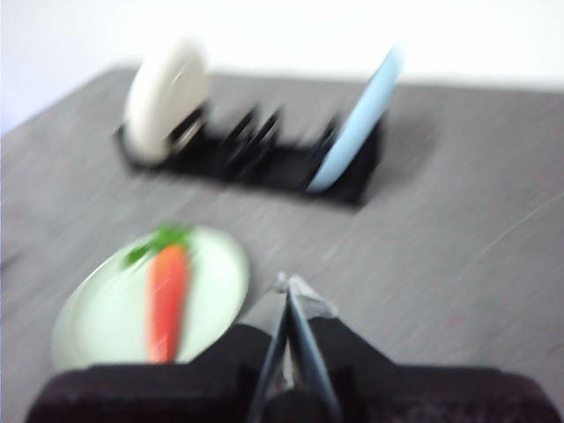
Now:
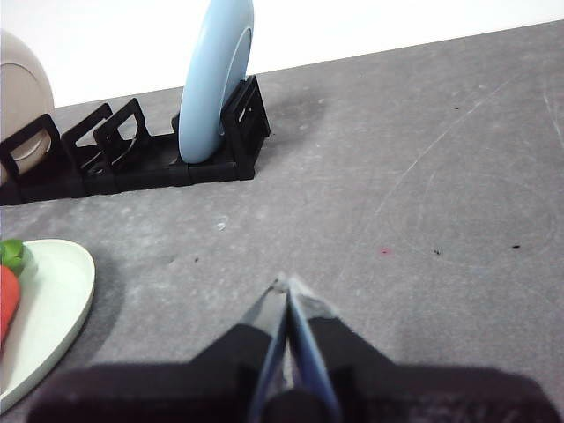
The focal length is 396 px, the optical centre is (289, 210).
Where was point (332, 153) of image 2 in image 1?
[435, 201]
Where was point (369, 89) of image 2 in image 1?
[482, 131]
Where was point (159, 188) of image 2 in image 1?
[283, 196]
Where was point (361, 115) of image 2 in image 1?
[469, 162]
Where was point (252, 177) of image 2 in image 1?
[361, 207]
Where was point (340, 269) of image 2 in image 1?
[425, 323]
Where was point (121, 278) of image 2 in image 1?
[256, 278]
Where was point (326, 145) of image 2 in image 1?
[430, 191]
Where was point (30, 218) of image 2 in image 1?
[180, 201]
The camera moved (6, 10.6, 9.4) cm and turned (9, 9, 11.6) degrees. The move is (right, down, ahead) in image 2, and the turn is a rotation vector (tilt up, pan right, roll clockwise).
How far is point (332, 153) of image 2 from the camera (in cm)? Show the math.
Same point in image 1: (435, 201)
Lens distortion: small
Corrected for the turn = (435, 201) rotated by (-9, -9, -11.6) degrees = (370, 240)
Shift in y = 240 - 153 = 87 px
Pixels from centre = 240 - 210 = 30 px
Depth = (focal length × move down - pixels from centre × move ahead) / shift = (396 × 10.6 - 30 × 9.4) / 87 = (4197.6 - 282) / 87 = 3915.6 / 87 = 45.0 cm
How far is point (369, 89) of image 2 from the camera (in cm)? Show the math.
Same point in image 1: (482, 131)
Lens distortion: small
Corrected for the turn = (482, 131) rotated by (-9, -9, -11.6) degrees = (395, 169)
Shift in y = 169 - 89 = 80 px
Pixels from centre = 169 - 210 = -41 px
Depth = (focal length × move down - pixels from centre × move ahead) / shift = (396 × 10.6 - (-41) × 9.4) / 80 = (4197.6 - (-385.4)) / 80 = 4583 / 80 = 57.3 cm
